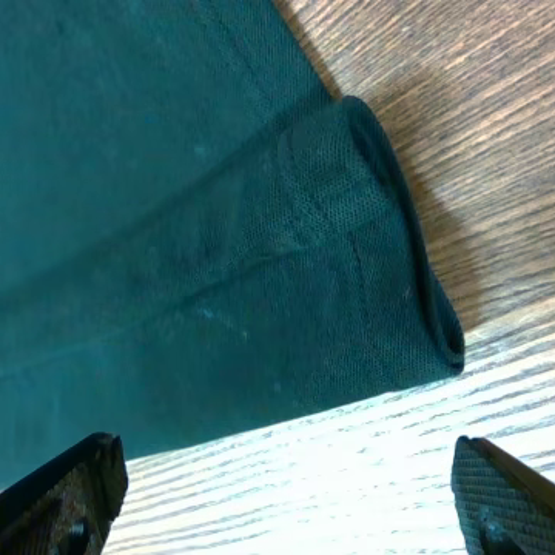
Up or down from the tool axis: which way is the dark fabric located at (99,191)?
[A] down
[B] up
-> [B] up
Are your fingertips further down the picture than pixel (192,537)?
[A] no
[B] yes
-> [A] no
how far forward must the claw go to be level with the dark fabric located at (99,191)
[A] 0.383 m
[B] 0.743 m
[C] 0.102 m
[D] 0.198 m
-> [C] 0.102 m
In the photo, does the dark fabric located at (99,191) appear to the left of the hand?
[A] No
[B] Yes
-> [B] Yes
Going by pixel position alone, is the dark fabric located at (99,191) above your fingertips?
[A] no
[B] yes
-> [B] yes
